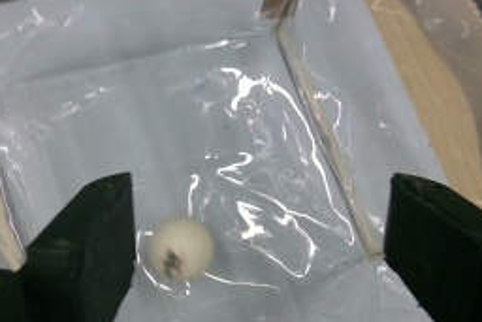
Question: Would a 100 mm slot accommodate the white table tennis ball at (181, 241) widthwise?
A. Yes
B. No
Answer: A

